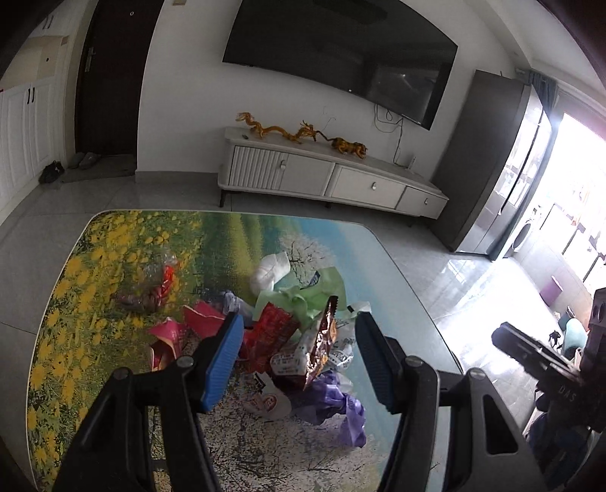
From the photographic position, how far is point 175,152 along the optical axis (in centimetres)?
121.8

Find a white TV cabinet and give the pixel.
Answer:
(322,177)

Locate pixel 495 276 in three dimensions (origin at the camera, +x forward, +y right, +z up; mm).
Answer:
(1759, 2015, -221)

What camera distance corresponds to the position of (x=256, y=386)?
0.186 metres

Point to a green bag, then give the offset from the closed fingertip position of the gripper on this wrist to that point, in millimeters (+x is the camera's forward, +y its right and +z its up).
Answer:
[306,295], offset (108, 8, -7)

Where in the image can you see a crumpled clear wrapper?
[159,280]

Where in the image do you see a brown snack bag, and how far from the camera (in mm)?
(322, 344), 190 mm

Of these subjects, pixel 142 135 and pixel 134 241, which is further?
pixel 142 135

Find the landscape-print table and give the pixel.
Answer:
(113, 265)

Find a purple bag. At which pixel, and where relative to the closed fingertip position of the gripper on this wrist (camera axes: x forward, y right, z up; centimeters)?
[333, 401], offset (3.8, 2.9, -8.9)

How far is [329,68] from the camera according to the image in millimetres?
1047

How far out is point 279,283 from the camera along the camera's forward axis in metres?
0.317

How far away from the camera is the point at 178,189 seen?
129.2 cm

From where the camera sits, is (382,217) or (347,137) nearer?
(347,137)

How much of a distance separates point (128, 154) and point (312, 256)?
2108mm

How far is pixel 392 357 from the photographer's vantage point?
77mm

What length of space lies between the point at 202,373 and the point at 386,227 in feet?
5.802

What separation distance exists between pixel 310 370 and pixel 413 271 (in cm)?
134.4

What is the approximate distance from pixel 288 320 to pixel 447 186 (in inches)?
85.14

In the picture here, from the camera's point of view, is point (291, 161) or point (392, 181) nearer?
point (291, 161)

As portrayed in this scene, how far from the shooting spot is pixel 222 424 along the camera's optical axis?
0.162 meters

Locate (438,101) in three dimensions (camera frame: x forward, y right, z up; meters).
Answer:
(1.293, 1.094, 1.212)

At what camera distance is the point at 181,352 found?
20.3cm
